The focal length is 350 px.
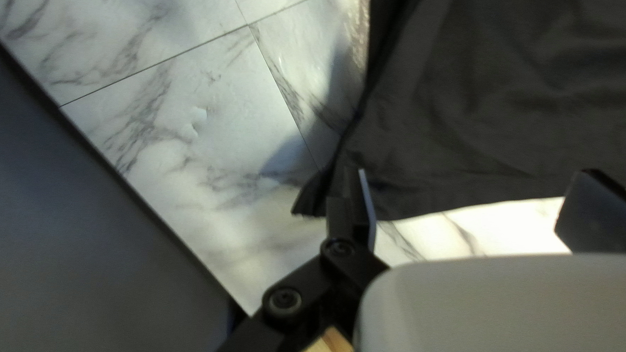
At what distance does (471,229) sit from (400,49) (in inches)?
7.20

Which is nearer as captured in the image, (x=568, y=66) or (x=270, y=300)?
(x=270, y=300)

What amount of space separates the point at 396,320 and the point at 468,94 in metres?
0.211

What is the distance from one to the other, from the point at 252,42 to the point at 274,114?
51 millimetres

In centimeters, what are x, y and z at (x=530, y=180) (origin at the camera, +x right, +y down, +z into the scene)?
(17.2, -0.4, 28.5)

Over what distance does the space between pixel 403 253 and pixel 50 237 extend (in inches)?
11.51

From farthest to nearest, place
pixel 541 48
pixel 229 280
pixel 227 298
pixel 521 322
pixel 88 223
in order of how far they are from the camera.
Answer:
pixel 227 298 → pixel 229 280 → pixel 88 223 → pixel 541 48 → pixel 521 322

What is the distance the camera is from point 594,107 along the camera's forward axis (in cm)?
24.3

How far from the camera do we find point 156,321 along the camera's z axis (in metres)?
0.326

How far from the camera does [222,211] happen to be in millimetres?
320

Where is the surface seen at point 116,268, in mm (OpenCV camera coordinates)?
(-166, 69, 299)

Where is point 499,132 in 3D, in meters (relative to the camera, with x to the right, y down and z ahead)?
(0.133, -0.038, 0.257)

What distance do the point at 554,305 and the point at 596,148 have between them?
0.843 feet

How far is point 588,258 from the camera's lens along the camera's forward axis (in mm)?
83

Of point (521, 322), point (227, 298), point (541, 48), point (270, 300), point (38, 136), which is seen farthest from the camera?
point (227, 298)

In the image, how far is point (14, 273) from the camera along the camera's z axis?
0.229 metres

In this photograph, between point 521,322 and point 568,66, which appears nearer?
point 521,322

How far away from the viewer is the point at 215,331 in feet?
1.326

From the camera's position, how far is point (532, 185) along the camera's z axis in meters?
0.287

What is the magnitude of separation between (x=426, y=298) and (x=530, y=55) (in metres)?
0.214

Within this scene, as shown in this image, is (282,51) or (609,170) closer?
(282,51)

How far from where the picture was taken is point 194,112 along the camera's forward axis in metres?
0.259

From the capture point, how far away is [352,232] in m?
0.113
